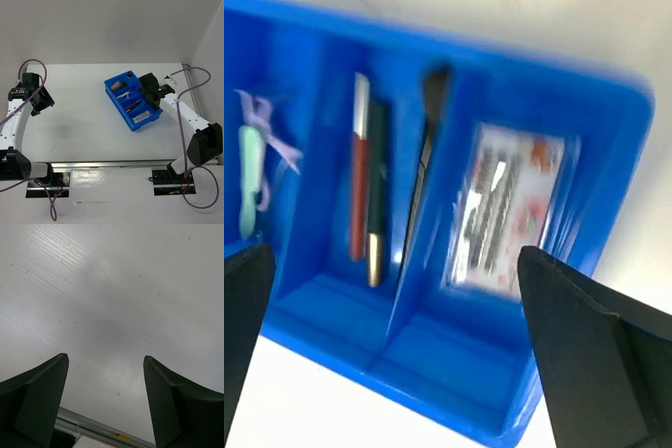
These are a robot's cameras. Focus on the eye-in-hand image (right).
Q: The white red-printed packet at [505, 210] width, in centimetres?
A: The white red-printed packet at [505, 210]: about 5.8cm.
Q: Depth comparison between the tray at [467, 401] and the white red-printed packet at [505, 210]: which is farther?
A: The white red-printed packet sits farther back.
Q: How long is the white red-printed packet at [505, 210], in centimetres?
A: around 11.2cm
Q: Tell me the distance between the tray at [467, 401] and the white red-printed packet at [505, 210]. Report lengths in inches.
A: The distance is about 4.8in.
